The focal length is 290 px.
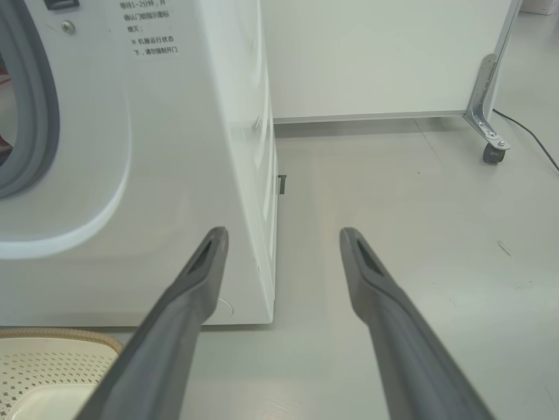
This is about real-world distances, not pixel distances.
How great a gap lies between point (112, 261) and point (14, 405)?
29.7 cm

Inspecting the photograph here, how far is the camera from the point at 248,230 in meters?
0.301

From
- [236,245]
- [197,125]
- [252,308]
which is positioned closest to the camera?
[197,125]

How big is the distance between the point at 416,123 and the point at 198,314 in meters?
1.021

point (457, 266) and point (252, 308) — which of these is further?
point (457, 266)

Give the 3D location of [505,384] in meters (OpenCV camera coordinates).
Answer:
(0.313, 0.240, 0.370)

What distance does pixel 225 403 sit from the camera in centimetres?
37.7

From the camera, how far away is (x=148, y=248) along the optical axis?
31.4 centimetres

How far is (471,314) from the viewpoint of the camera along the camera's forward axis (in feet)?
1.480

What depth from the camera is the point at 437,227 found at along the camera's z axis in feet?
1.966

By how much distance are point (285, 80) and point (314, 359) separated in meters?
0.675

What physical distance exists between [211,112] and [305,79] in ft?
2.070

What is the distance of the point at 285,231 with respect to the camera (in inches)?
24.60

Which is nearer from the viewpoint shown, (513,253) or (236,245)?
(236,245)

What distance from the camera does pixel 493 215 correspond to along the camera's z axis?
612 millimetres

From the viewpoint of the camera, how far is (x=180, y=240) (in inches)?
12.03

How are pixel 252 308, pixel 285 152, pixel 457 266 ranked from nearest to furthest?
pixel 252 308 < pixel 457 266 < pixel 285 152

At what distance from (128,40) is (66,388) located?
48.2 cm

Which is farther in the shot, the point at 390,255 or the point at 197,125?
the point at 390,255

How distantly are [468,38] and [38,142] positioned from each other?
88.8cm

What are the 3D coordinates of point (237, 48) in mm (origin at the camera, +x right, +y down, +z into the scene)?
(-40, -154, 280)

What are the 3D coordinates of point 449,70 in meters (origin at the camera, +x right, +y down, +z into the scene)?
(0.438, -0.358, 0.756)

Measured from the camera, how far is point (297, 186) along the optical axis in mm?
741
